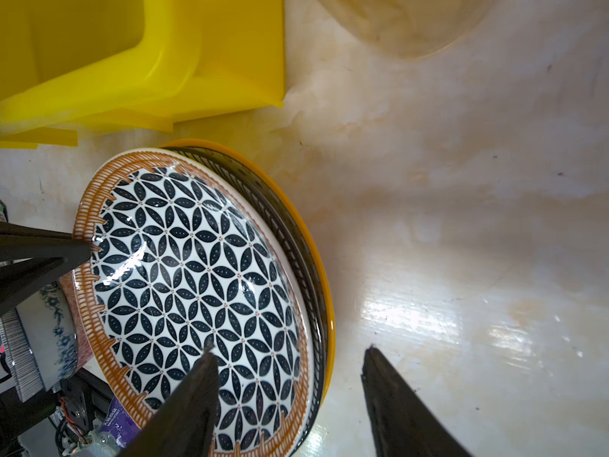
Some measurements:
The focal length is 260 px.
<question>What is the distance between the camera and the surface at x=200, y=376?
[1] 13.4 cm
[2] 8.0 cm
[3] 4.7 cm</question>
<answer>2</answer>
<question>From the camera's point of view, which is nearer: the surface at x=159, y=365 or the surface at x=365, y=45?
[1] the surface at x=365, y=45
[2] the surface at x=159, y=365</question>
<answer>1</answer>
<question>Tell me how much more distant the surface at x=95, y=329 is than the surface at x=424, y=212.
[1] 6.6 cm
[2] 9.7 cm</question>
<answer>1</answer>
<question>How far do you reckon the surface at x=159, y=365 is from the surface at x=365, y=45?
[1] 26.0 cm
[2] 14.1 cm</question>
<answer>1</answer>
